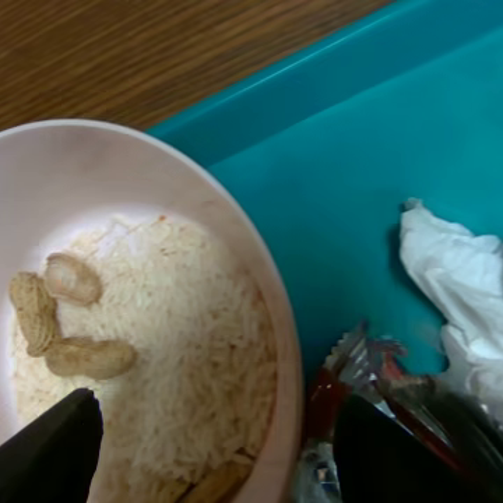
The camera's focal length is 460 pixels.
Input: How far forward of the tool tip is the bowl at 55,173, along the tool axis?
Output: about 0.053m
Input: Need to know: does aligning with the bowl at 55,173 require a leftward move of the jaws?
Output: yep
